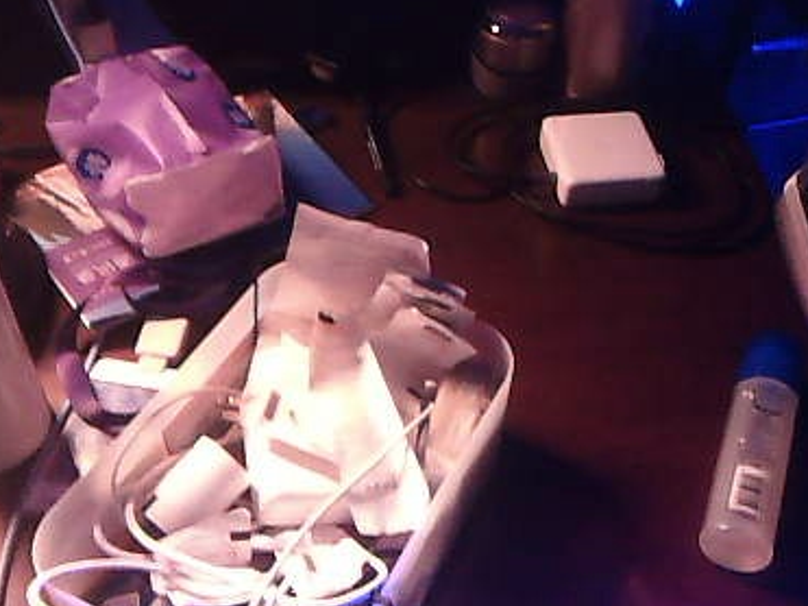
Q1. Looking at the purple bag @ x=170, y=158, how wide is it?
A1. 4.5 inches

